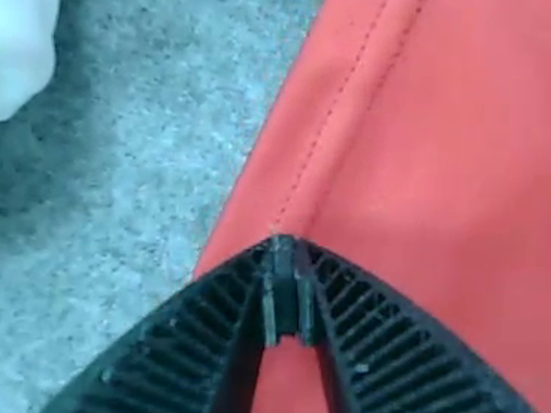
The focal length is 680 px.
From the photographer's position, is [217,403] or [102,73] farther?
[102,73]

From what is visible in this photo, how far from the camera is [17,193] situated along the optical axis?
0.143 meters

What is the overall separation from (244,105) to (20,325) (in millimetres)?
64

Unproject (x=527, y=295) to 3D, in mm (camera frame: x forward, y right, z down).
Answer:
(137, 51, 18)

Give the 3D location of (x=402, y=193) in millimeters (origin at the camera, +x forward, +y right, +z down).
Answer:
(135, 25, -3)

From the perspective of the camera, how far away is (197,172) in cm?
14.2

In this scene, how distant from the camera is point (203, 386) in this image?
0.307 ft

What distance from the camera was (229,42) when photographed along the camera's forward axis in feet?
0.453

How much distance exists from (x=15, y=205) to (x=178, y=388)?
0.227ft

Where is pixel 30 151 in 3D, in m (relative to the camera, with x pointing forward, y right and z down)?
(0.142, -0.049, -0.011)

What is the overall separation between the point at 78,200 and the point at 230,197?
0.102ft

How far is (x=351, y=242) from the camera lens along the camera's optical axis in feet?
0.448

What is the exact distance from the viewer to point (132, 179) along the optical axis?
0.142m

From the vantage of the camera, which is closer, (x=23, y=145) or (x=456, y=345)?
(x=456, y=345)

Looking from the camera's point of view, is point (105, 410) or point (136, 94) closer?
point (105, 410)

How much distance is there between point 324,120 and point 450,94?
0.084 ft

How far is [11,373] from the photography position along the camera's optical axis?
14.8 centimetres

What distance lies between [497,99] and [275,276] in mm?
57

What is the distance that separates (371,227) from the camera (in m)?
0.136

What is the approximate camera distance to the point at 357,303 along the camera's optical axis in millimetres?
106
